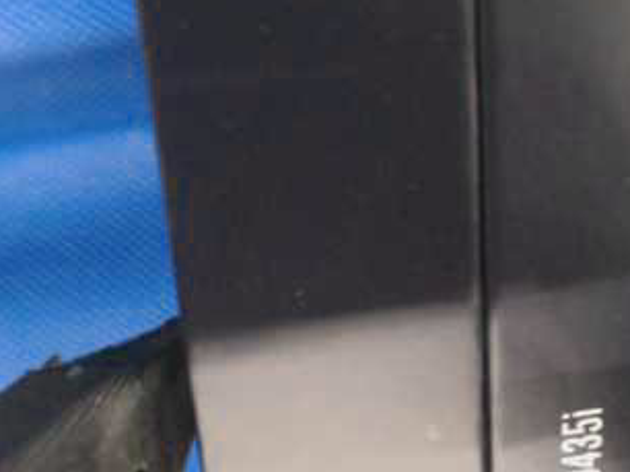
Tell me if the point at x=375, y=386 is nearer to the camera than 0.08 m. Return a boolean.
False
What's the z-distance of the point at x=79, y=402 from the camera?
0.131 m
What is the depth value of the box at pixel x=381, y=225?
0.132 m
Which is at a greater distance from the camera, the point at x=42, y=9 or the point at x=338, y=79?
The point at x=42, y=9
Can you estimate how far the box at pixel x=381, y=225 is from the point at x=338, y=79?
0.016 m
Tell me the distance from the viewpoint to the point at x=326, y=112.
0.126 m
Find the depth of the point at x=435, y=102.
0.127 m
